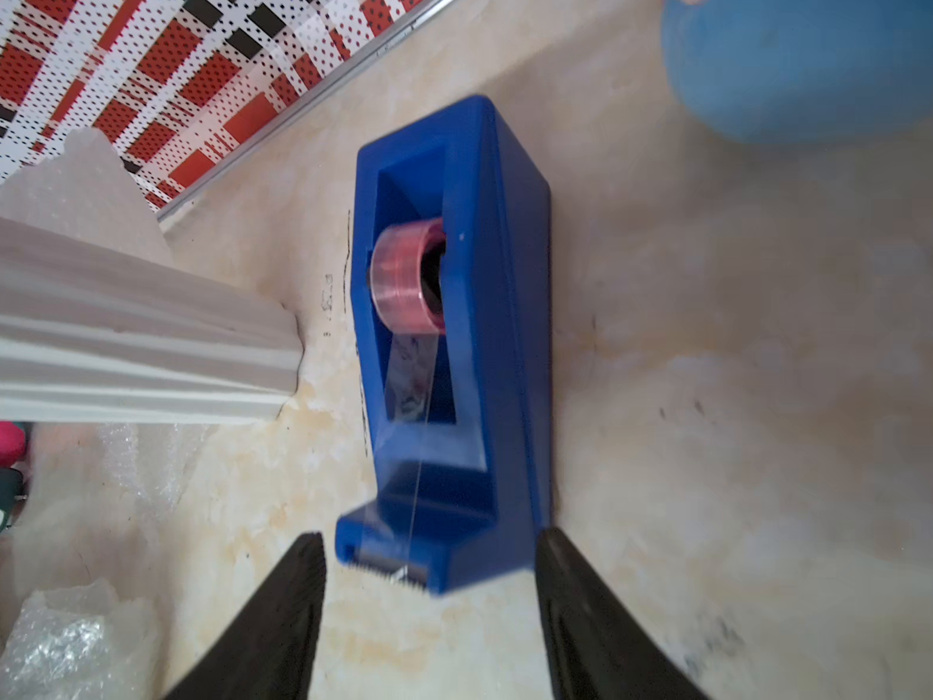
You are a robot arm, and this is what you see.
Query: Which horizontal and vertical shift centers the end effector on the blue tape dispenser at pixel (x=492, y=335)? (Unit: cm)
Result: right: 2.1 cm, then up: 3.3 cm
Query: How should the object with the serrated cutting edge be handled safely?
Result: By its sides, avoiding the teeth.
Query: How far does the arm still need to advance before the fingertips are even with the blue tape dispenser at pixel (x=492, y=335)? (Unit: cm)
Result: approximately 5.0 cm
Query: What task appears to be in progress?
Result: The gripper appears to be positioned to grasp the blue tape dispenser.
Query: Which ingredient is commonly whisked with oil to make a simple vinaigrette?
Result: Vinegar.
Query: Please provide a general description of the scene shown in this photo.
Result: A blue tape dispenser holding a roll of clear tape rests on a pale, mottled surface. A white ribbed object and some crumpled translucent plastic lie to the left, while part of a light blue object is visible at the upper right. A red, white and black patterned surface appears in the upper left corner.
